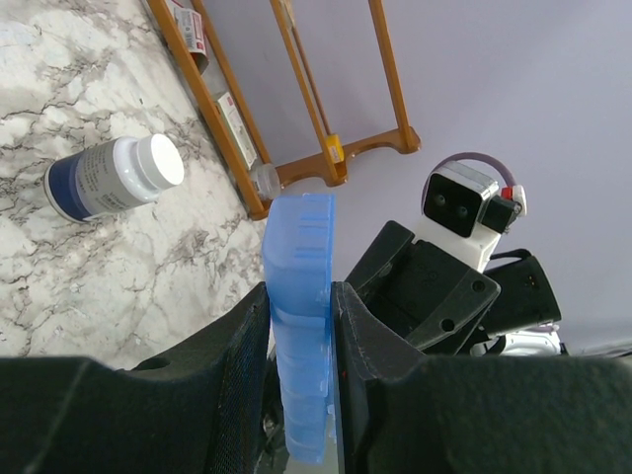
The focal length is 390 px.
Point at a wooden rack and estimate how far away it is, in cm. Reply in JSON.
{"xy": [402, 138], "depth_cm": 67.2}
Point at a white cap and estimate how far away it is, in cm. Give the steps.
Location: (159, 157)
Edges: (150, 135), (170, 187)
Size in pixels = √((170 - 150)² + (187 - 135)²) = 56 px
True size ≈ 3.7 cm
Distance from the camera = focal length × true size / size in pixels = 390 × 3.7 / 56 = 25.8 cm
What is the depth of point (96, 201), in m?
0.273
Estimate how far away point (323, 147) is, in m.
0.628
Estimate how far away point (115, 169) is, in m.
0.262
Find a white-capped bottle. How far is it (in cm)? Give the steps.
Location: (115, 177)
Edges: (48, 198), (179, 156)
Size in pixels = √((179 - 48)² + (198 - 156)²) = 138 px
True size ≈ 9.5 cm
Distance from the camera = focal length × true size / size in pixels = 390 × 9.5 / 138 = 26.8 cm
